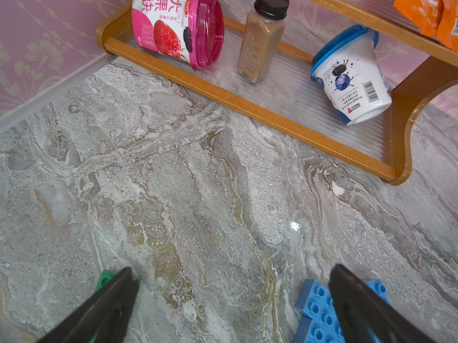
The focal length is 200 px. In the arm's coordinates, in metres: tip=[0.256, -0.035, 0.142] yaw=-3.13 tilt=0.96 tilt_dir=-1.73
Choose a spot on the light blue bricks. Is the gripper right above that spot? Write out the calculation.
Light blue bricks: at (315, 307)
Where the gripper would land: (203, 271)
Error right in the picture ≈ 0.110 m
Error up in the picture ≈ -0.030 m
Picture right, in the arm's axes = (cos(yaw), sin(yaw)) = (cos(-3.13), sin(-3.13)) = (-1.000, -0.012)
Picture up, in the arm's axes = (-sin(yaw), cos(yaw)) = (0.012, -1.000)
Move = error right * picture right + error up * picture up = 0.110 * (-1.000, -0.012) + (-0.030) * (0.012, -1.000) = (-0.110, 0.029) m
Goal = tip + move = (0.256, -0.035) + (-0.110, 0.029) = (0.146, -0.006) m
Distance to move = sqrt((-0.110)^2 + 0.029^2) = 0.114 m
Lined up (within 0.02 m)? 0.114 >= 0.02, so no
